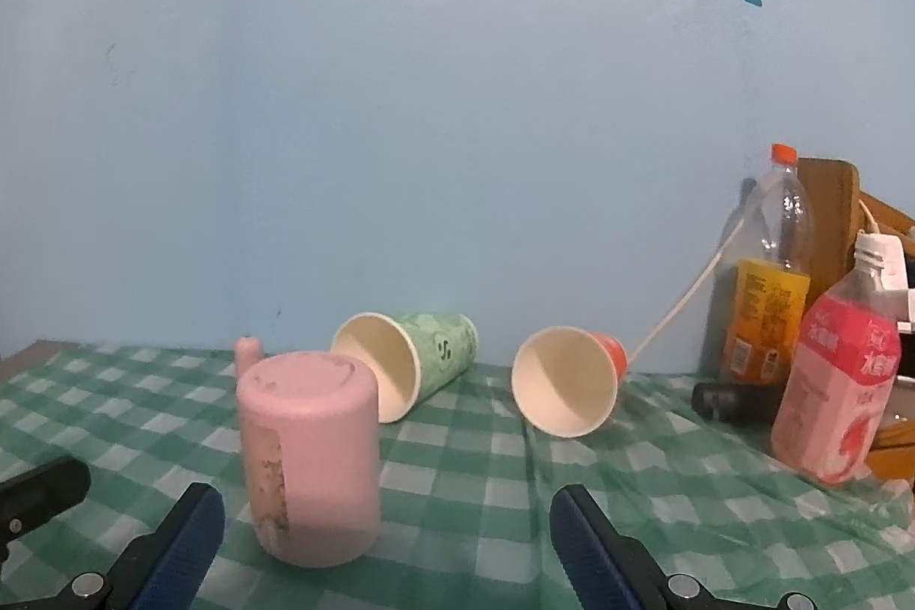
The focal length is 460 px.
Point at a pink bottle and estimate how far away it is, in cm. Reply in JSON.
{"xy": [305, 407], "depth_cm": 18.9}
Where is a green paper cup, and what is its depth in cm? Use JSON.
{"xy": [413, 353], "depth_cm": 32.7}
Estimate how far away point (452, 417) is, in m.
0.368
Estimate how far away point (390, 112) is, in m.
0.387
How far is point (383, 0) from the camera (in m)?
0.340
